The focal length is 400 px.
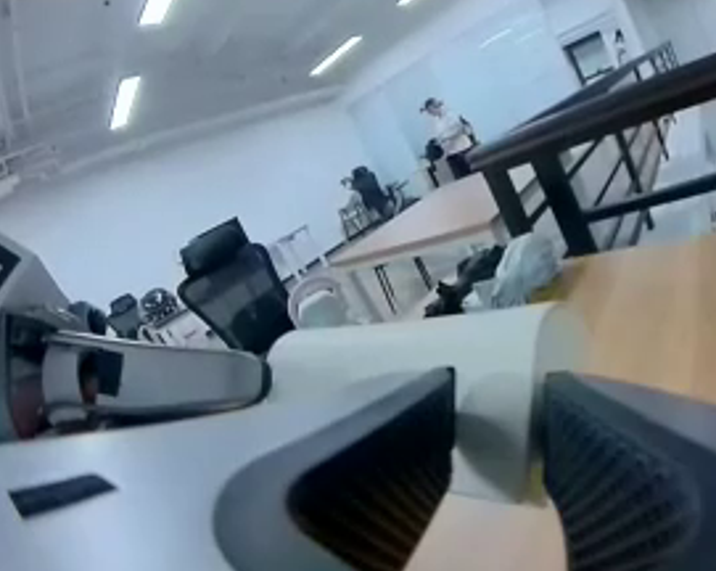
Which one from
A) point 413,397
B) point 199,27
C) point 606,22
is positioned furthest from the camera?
point 199,27

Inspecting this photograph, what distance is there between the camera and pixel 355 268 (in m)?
1.922

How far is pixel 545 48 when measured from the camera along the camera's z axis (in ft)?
12.691

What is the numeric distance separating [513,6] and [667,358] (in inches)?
206.38

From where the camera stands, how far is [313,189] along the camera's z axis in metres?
6.325

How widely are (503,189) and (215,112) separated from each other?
18.991 feet

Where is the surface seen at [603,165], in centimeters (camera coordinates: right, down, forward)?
(102.2, -47.9, 139.6)

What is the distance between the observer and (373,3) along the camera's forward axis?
16.349 feet

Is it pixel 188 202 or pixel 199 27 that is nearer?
pixel 199 27

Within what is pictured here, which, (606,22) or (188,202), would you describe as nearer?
(606,22)

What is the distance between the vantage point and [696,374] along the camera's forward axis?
31.7 centimetres

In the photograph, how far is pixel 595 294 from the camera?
1.797 feet

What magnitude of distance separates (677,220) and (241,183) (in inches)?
221.28

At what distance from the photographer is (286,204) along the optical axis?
243.10 inches

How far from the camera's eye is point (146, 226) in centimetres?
545.1

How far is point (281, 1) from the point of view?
442.7 cm

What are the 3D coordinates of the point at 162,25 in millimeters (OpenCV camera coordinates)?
(-2450, -2720, 4015)

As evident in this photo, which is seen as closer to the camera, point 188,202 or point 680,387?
point 680,387

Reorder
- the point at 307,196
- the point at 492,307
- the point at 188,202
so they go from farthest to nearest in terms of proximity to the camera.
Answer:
the point at 307,196, the point at 188,202, the point at 492,307

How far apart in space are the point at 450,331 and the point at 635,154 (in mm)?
2286

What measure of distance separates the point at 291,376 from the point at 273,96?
6.723m

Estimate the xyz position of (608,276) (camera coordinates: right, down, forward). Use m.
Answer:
(0.398, 0.003, 0.562)
